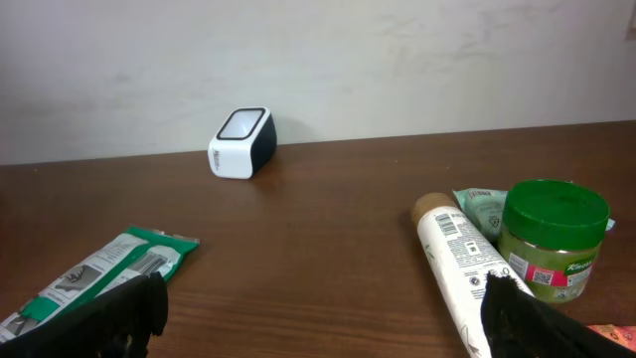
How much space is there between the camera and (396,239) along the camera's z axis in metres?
0.366

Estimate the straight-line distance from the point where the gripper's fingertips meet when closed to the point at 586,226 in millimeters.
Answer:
230

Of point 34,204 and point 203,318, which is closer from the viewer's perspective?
point 203,318

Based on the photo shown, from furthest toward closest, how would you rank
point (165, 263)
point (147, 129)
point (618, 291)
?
1. point (147, 129)
2. point (165, 263)
3. point (618, 291)

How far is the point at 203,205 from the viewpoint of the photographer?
50.3 cm

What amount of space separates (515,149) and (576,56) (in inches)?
7.01

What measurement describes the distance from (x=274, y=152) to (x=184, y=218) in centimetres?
22.4

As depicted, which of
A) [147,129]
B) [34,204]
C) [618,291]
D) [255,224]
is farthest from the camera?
[147,129]

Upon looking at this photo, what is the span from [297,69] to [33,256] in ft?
1.639

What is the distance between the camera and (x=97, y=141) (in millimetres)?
750

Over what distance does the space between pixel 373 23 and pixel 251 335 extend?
490 mm

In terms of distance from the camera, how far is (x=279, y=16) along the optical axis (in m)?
0.551

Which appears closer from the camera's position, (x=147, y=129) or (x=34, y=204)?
(x=34, y=204)

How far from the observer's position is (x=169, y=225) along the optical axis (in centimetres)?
46.6

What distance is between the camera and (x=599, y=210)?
9.19 inches

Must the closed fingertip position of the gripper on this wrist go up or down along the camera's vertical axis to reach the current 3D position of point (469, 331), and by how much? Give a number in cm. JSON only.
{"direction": "down", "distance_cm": 6.7}

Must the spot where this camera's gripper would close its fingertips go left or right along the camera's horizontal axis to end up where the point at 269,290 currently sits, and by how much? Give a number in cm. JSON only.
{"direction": "left", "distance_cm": 4.6}

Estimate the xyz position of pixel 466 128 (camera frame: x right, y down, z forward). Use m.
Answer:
(0.278, -0.090, 0.590)

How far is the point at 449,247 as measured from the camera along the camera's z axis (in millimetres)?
273

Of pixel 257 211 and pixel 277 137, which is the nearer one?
pixel 257 211

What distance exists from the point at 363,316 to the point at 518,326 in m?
0.227

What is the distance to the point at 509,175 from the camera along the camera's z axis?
0.444 metres

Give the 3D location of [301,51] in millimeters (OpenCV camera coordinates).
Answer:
(-24, -225, 573)

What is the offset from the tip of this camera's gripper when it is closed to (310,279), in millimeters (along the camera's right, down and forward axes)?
(-5, 71, 238)

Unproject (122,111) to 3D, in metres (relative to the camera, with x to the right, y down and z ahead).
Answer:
(-0.420, -0.144, 0.699)

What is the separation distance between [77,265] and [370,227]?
0.383 metres

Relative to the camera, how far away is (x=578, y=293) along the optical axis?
10.31 inches
